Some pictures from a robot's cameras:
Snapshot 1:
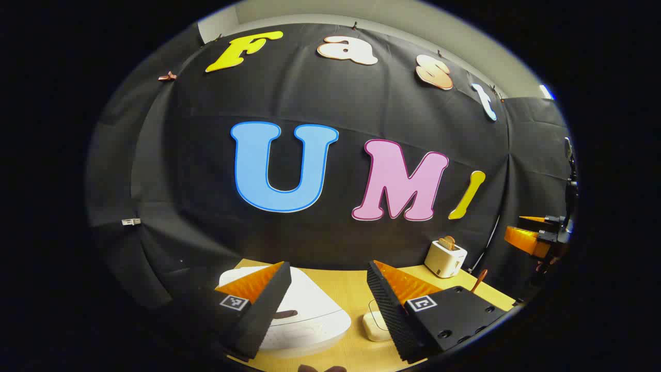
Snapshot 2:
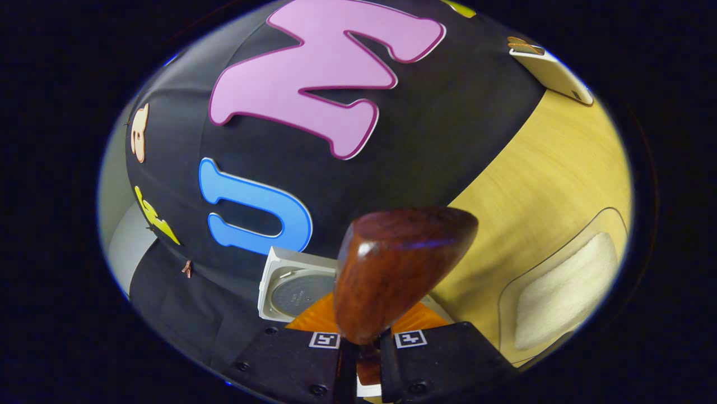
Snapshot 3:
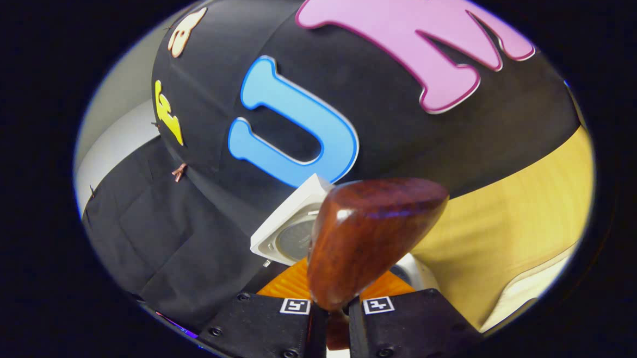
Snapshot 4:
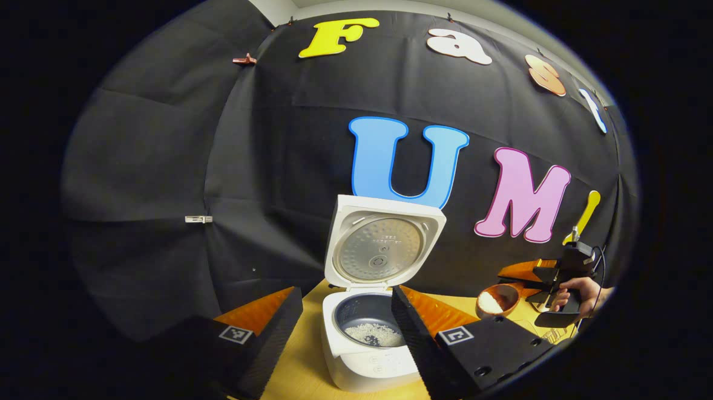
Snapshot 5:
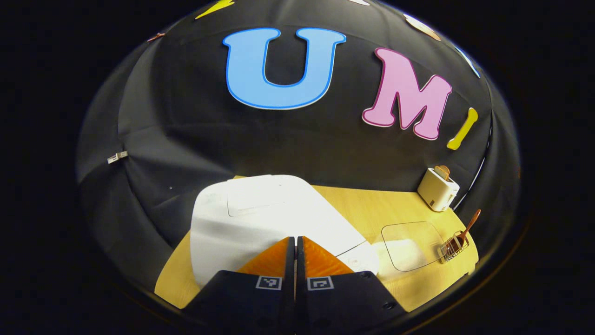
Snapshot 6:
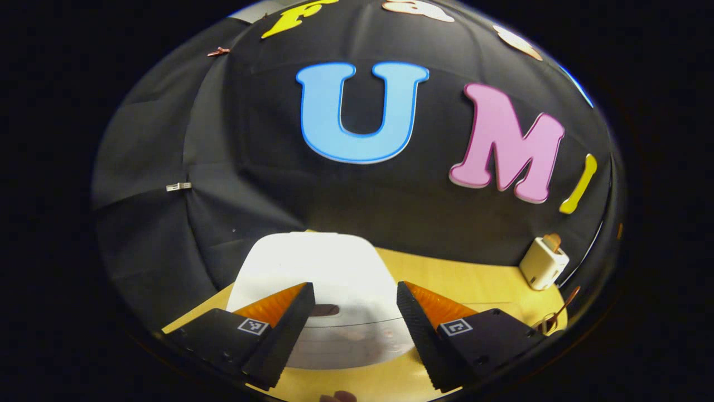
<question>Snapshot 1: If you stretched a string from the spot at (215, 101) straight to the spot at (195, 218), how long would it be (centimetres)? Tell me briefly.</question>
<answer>Just about 52.4 cm.</answer>
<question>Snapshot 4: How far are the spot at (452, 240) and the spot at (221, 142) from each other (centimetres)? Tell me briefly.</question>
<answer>About 84.7 cm apart.</answer>
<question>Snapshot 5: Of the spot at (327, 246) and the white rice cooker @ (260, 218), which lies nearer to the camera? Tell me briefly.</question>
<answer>The spot at (327, 246), it seems.</answer>
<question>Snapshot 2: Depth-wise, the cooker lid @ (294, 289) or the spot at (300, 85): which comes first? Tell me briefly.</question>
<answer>Should be the spot at (300, 85).</answer>
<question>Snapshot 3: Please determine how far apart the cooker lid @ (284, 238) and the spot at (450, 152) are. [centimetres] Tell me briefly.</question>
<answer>36.4 cm or so.</answer>
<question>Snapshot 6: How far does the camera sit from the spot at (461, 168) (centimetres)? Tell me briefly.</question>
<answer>Approximately 37.1 cm.</answer>
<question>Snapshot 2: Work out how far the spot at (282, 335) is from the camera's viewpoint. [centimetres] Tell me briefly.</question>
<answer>Depth: 6.2 cm.</answer>
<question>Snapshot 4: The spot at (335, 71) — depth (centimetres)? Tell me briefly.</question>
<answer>It's about 50.3 cm away.</answer>
